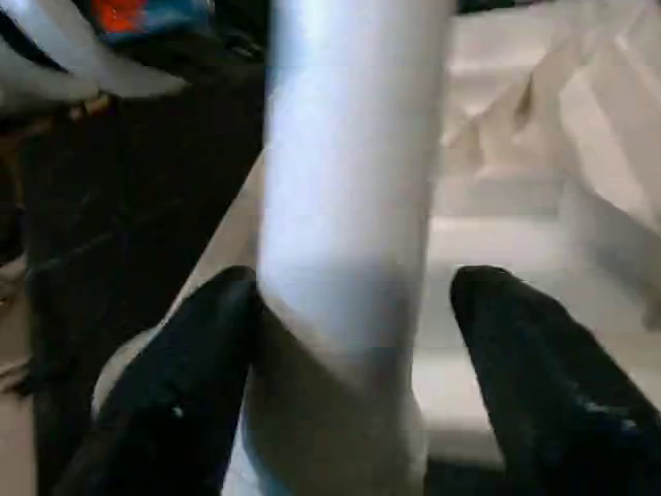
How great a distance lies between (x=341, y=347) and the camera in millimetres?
82

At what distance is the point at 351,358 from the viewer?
0.082m
